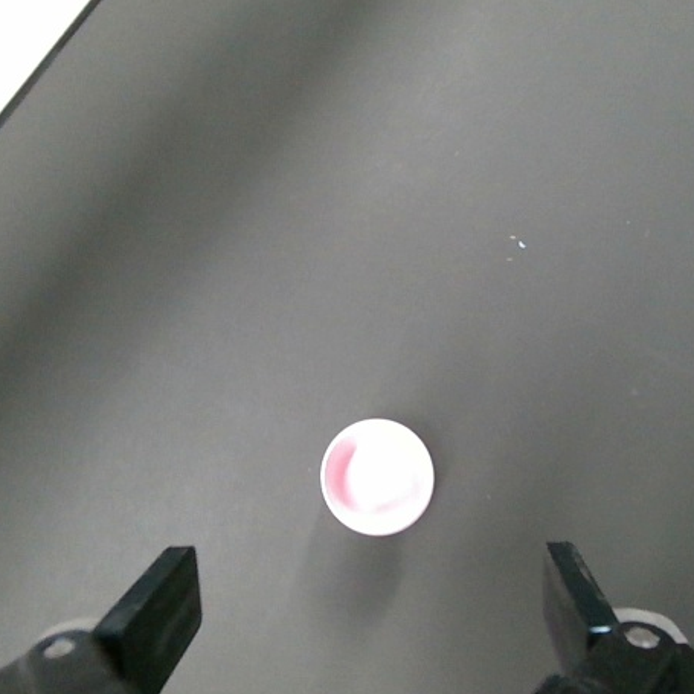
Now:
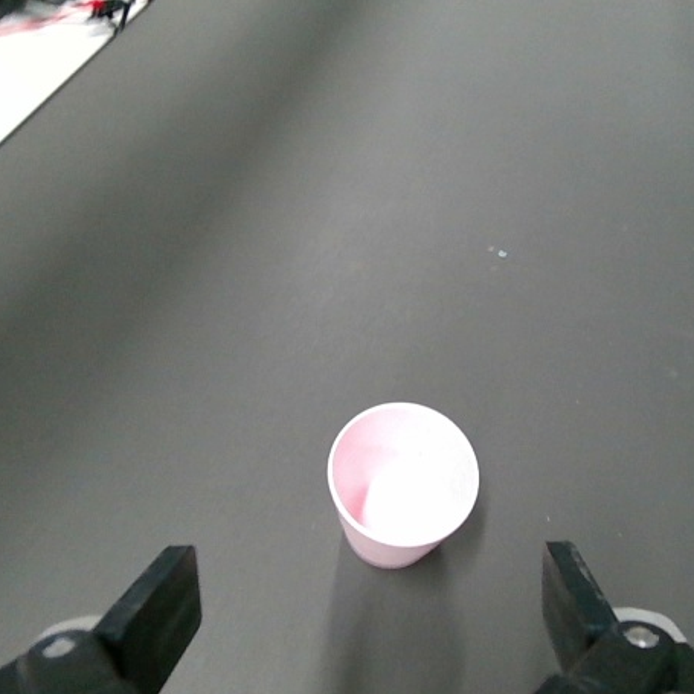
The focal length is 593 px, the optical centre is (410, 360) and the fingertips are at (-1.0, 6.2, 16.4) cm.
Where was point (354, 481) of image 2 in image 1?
[341, 483]
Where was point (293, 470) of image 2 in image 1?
[291, 454]
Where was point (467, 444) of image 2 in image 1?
[430, 458]
